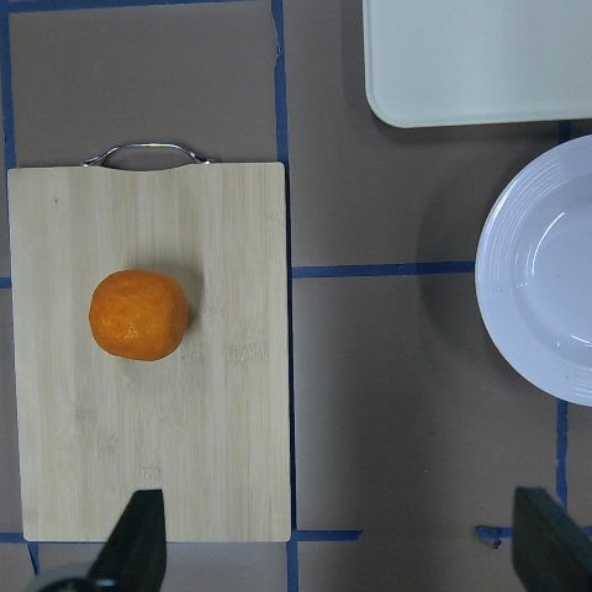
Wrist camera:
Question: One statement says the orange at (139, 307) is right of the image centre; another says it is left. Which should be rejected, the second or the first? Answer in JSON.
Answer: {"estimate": "the first"}

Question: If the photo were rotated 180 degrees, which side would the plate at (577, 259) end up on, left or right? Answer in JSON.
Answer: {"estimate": "left"}

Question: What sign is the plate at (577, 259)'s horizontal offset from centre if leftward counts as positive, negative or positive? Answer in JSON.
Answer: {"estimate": "negative"}

